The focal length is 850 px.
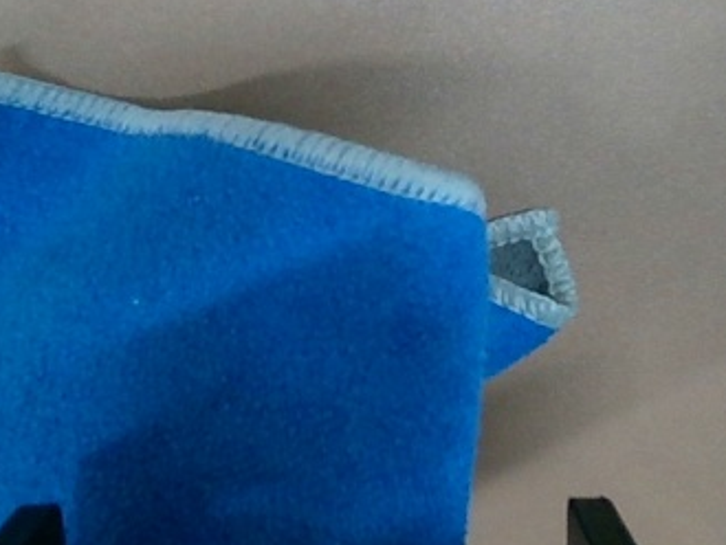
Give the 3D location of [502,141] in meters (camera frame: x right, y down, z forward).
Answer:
(0.030, -0.029, 0.184)

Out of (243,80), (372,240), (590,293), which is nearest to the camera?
(372,240)

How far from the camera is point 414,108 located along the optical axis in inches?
7.08

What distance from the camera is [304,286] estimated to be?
0.151m

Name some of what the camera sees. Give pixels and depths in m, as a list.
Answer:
- cloth [196, 420]: 0.152 m

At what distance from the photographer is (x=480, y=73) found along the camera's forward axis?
0.585ft

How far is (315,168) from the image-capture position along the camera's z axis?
15.4 centimetres

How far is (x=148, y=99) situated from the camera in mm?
175

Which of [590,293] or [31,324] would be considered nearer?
[31,324]

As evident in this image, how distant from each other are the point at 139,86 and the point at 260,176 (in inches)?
1.56

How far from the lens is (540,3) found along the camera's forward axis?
6.86 inches

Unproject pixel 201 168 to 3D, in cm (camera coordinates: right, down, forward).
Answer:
(-3.0, -2.0, 15.8)

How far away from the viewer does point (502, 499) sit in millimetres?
213

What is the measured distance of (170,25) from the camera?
17.1cm

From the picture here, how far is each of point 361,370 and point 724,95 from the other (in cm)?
10.4

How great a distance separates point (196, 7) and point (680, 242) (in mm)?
119

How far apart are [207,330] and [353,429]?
1.23 inches

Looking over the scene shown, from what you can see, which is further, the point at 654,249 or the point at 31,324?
the point at 654,249
